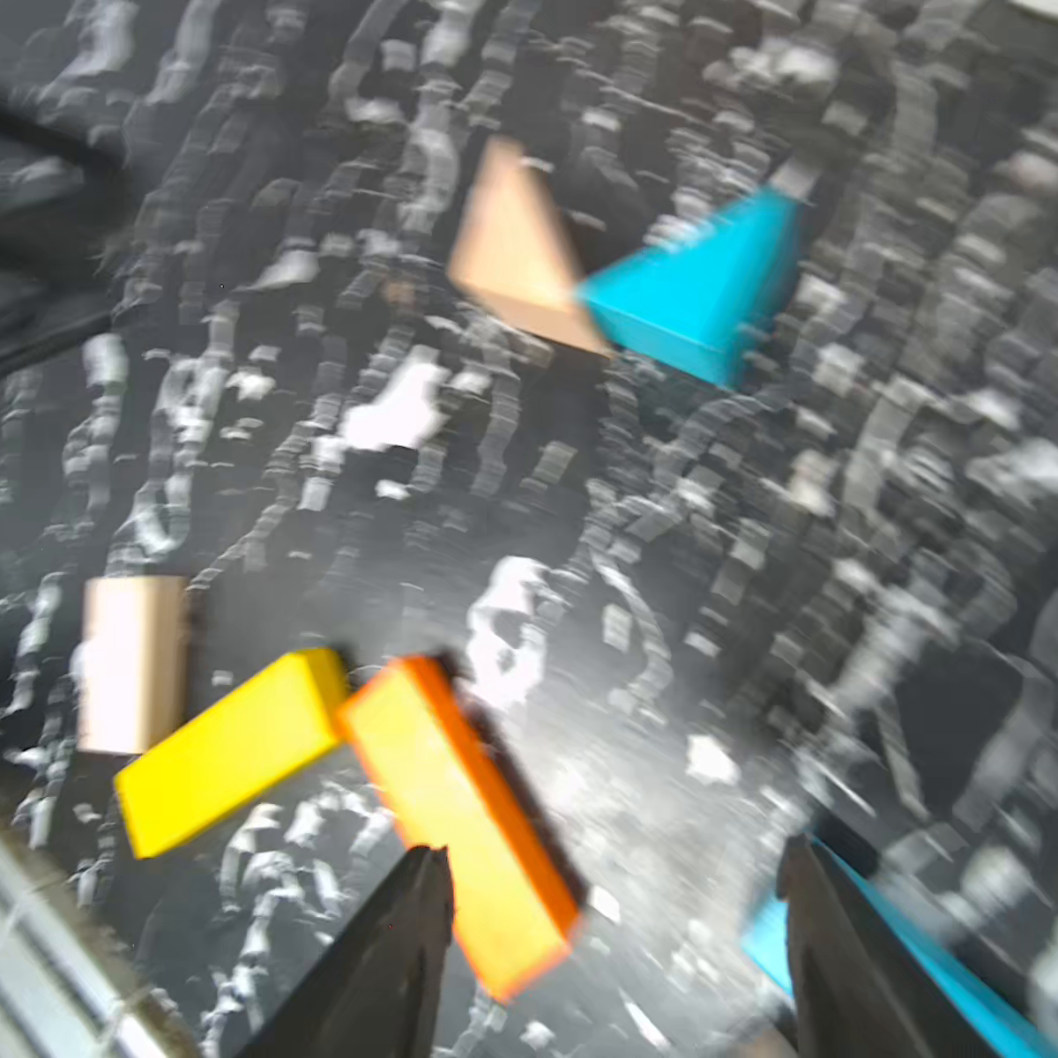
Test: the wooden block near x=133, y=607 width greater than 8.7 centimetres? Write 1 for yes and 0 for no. 0
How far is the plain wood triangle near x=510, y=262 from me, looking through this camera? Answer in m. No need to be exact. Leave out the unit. 0.16
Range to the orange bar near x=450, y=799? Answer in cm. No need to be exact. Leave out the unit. 17
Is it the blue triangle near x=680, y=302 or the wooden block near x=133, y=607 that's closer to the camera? blue triangle
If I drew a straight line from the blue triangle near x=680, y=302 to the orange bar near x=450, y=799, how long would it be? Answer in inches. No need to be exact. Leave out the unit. 6
